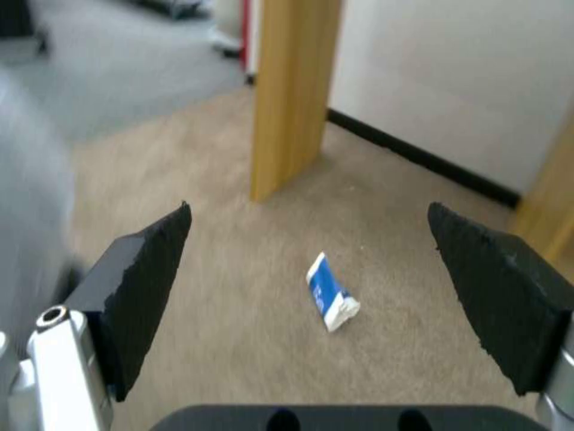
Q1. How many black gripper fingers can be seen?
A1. There are two black gripper fingers.

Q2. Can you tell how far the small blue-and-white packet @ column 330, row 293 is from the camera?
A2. 57.3 centimeters

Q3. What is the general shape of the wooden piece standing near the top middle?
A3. Tall, flat and rectangular

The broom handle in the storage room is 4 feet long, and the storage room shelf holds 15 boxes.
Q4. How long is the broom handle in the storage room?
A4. 4 feet

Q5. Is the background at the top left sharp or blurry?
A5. Blurry

